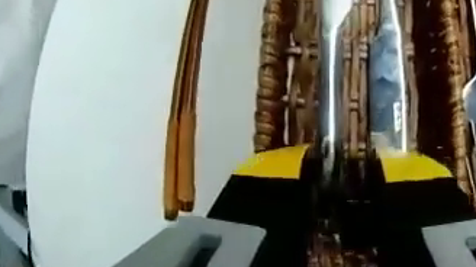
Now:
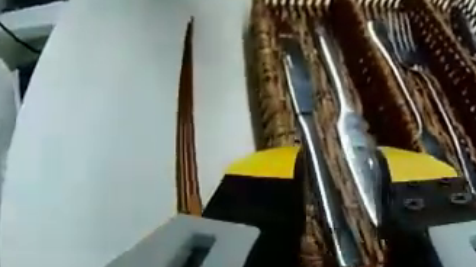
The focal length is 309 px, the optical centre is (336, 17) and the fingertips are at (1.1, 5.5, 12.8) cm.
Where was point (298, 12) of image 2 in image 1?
out of view
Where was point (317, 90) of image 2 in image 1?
out of view
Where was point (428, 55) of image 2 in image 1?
out of view
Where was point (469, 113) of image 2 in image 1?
out of view
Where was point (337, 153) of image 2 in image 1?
[361, 79]
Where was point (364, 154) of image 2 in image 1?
[392, 94]
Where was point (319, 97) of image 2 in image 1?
[359, 1]
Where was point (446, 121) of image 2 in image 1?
out of view
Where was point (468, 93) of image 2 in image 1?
out of view
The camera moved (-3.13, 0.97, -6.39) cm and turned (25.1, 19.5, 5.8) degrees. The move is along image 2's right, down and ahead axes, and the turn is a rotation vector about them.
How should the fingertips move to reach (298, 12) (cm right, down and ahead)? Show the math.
In image 1: out of view, so can't triangulate
Estimated depth ≈ 30.1 cm
Right of the camera = (x − centre x) × depth ÷ focal length = (298 − 336) × 30.1 ÷ 309 = -3.7 cm
Down from the camera = (y − centre y) × depth ÷ focal length = (12 − 17) × 30.1 ÷ 309 = -0.5 cm
From the fingertips = (right, down, depth) − fingertips = (-3.7, -0.5, 30.1) − (1.1, 5.5, 12.8) = (-4.8, -6.0, 17.3) cm
Between the fingers? no
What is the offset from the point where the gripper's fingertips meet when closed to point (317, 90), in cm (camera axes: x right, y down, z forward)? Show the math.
In image 1: out of view, so can't triangulate
Estimated depth ≈ 23.4 cm
Right of the camera ≈ -1.5 cm
Down from the camera ≈ 5.7 cm
From the fingertips = (right, down, depth) − fingertips = (-1.5, 5.7, 23.4) − (1.1, 5.5, 12.8) = (-2.6, 0.2, 10.6) cm
Between the fingers? no
